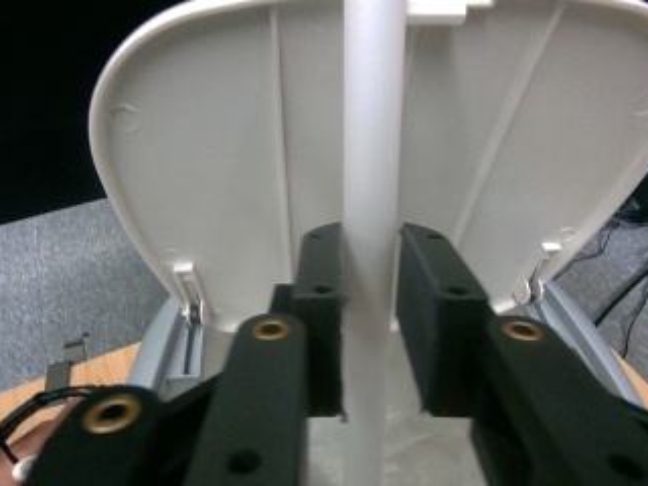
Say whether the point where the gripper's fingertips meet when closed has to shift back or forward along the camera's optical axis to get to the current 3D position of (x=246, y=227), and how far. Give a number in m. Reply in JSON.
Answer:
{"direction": "forward", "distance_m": 0.039}

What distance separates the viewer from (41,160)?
1.064 metres

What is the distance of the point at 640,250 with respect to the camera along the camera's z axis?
53.15 inches

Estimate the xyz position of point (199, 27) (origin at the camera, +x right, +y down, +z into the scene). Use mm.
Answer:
(-27, -46, 94)

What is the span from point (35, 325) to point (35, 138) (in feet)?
1.585

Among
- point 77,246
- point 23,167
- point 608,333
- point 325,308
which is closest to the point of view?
point 325,308

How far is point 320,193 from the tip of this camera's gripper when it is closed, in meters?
0.039

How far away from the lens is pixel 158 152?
12.2 centimetres

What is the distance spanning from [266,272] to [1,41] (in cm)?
98.8

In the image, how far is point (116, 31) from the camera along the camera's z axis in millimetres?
916

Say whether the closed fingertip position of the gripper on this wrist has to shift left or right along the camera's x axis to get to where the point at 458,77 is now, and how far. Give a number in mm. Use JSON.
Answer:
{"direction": "right", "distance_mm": 25}

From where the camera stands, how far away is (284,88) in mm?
111

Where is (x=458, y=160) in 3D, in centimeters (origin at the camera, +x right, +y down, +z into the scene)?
(4.2, -2.6, 13.6)

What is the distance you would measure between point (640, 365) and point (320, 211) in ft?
4.204

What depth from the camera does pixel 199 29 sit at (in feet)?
0.311

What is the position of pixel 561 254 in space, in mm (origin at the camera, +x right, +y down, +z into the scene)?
(96, 4, 175)

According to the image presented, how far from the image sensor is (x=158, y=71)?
103mm

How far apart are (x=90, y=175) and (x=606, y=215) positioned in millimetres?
1234

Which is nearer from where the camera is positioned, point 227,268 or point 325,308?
point 325,308

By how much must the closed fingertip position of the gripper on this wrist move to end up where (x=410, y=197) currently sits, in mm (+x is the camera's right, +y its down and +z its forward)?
(19, -22, 35)

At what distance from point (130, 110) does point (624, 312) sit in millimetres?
1417

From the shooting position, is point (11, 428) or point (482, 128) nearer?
point (482, 128)

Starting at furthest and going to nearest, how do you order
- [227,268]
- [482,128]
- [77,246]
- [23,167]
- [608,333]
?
[77,246] → [608,333] → [23,167] → [227,268] → [482,128]

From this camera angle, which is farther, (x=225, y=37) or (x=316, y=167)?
(x=316, y=167)

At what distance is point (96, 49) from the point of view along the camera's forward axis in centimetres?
92.6

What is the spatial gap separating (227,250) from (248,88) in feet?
0.221

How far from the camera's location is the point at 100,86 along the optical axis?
0.337 ft
